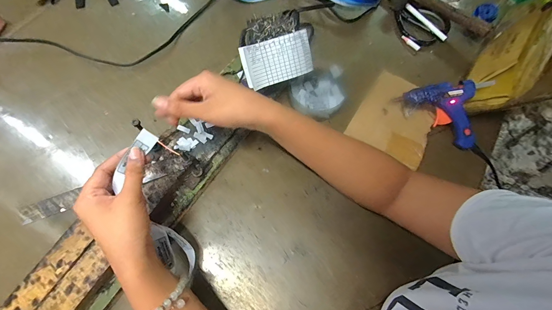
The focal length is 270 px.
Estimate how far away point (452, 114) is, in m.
0.421
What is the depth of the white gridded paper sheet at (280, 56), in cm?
39.3
